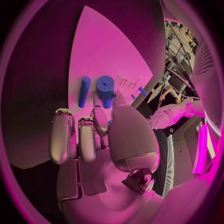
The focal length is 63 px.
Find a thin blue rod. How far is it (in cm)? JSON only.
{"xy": [84, 91], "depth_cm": 9.5}
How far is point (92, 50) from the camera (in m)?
0.071
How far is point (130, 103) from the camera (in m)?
0.393
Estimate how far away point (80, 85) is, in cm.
10.0
